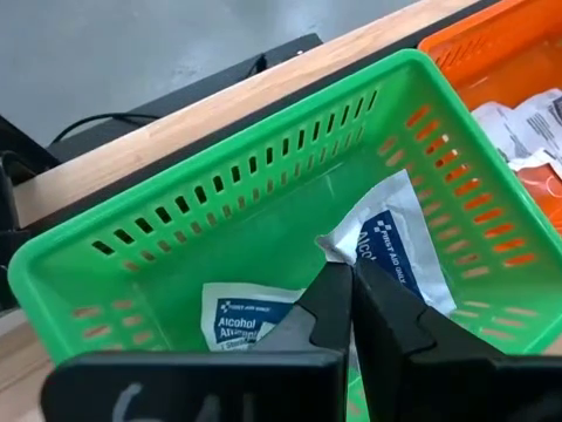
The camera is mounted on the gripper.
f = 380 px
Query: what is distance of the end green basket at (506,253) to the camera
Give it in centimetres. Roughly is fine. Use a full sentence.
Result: Relative to the camera, the end green basket at (506,253) sits at a depth of 14 centimetres.
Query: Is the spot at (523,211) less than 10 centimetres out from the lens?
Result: No.
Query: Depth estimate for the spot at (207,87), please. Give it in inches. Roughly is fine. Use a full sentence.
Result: The z-distance from the camera to the spot at (207,87) is 23 inches.
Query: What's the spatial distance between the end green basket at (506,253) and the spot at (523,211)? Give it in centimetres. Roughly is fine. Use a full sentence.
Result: Between the end green basket at (506,253) and the spot at (523,211), the distance is 2 centimetres.
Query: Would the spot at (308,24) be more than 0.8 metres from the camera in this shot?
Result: Yes.
